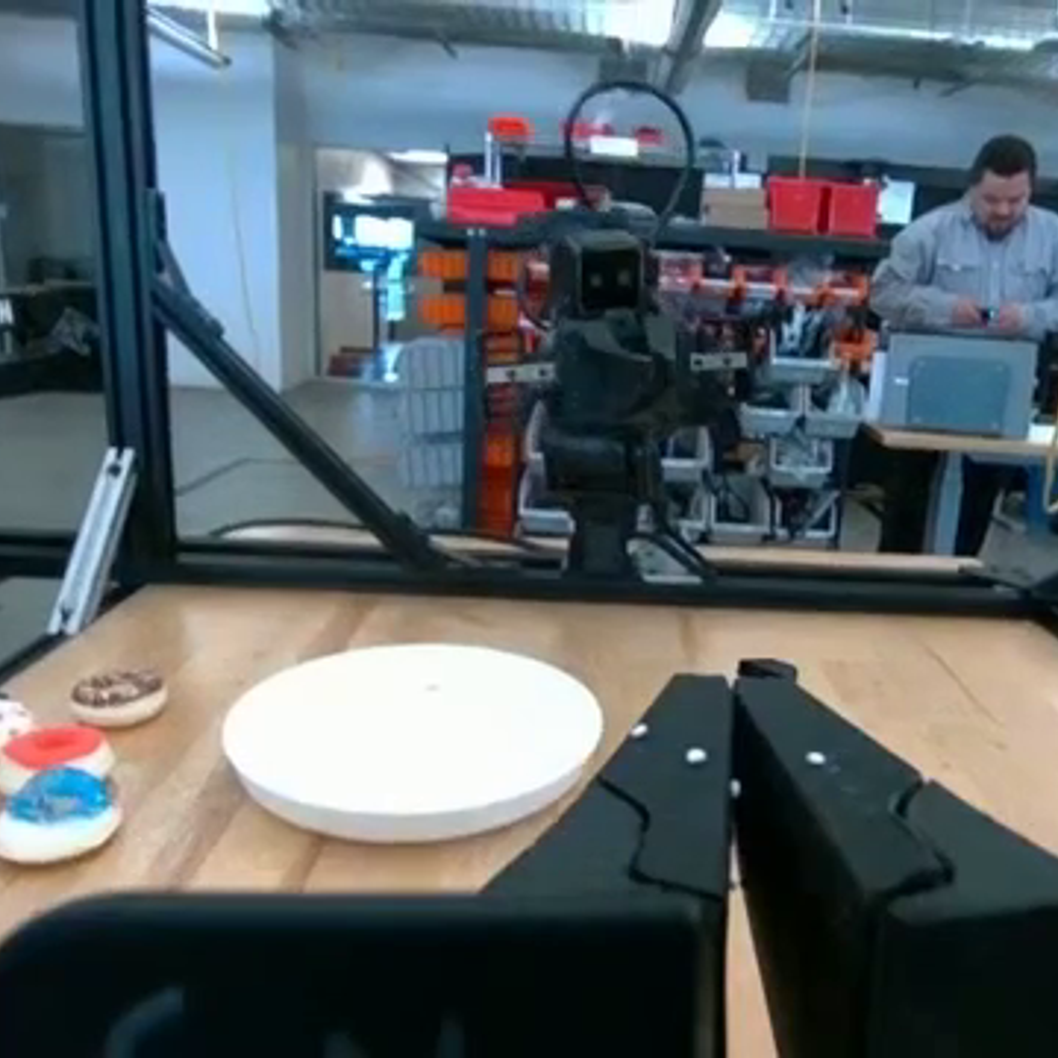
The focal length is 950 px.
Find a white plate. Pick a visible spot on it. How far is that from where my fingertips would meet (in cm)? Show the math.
Where the fingertips would meet: at (725, 694), depth: about 10.9 cm
White plate: at (398, 745), depth: about 49.9 cm
Forward = object depth - fingertip depth = 49.9 - 10.9 = 39.0 cm
Right of the fingertips: about -13.4 cm
Down from the fingertips: about 9.3 cm
Straight-line distance = sqrt(forward^2 + right^2 + down^2) = sqrt(39.0^2 + (-13.4)^2 + 9.3^2) = 42.3 cm
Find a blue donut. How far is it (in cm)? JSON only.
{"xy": [63, 794], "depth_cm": 41.5}
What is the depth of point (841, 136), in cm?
448.2
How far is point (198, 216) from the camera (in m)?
4.682
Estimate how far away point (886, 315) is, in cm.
226.5
